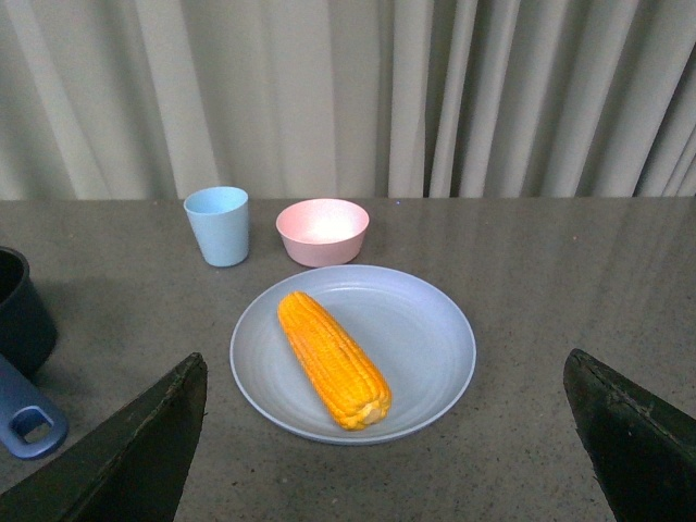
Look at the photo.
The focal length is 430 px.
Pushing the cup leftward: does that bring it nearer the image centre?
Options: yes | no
no
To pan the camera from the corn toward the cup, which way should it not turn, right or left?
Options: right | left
right
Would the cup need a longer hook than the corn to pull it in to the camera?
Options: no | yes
yes
